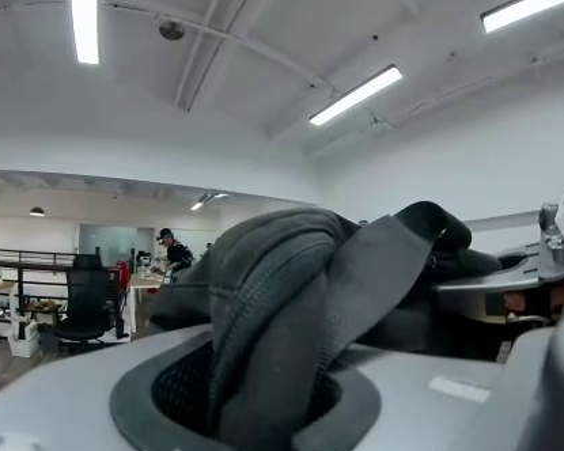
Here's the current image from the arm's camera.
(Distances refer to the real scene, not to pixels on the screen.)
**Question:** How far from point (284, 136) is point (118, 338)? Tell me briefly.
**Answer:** About 418cm apart.

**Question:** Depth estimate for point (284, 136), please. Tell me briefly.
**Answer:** 371cm or so.

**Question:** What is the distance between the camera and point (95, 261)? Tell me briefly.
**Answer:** It's roughly 172cm from the lens.

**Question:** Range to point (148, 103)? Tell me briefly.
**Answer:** Somewhere near 235cm.

